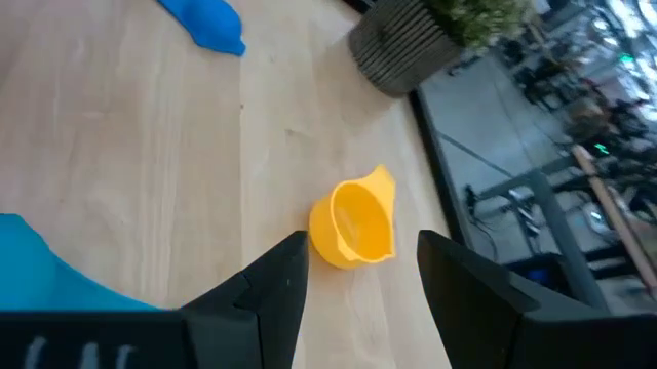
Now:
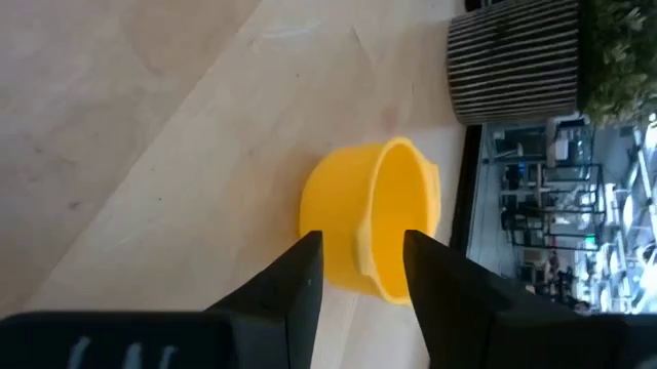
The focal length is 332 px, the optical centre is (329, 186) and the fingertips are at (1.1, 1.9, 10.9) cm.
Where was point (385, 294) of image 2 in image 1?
[366, 260]
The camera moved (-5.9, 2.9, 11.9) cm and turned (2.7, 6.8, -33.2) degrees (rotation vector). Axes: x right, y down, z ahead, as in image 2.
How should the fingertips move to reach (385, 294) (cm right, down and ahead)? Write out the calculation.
In image 1: (366, 260)
Lens distortion: small
Corrected for the turn = (366, 260) rotated by (-2.7, -6.8, 33.2) degrees = (277, 273)
Disparity in x = 277 - 385 = -108 px
Pixels from centre = 277 - 329 = -52 px
Depth = (focal length × move right - pixels from centre × move ahead) / disparity = (332 × (-5.9) - (-52) × 11.9) / (-108) = (-1958.8 - (-618.8)) / (-108) = -1340 / (-108) = 12.4 cm
Right of the camera = (x - centre x) × depth / focal length = (385 - 329) × 12.4 / 332 = 2.1 cm
Down from the camera = (y - centre y) × depth / focal length = (294 - 186) × 12.4 / 332 = 4.0 cm
Offset = (right, down, depth) - fingertips = (2.1, 4.0, 12.4) - (1.1, 1.9, 10.9) = (1.0, 2.1, 1.5) cm
Between the fingers? no
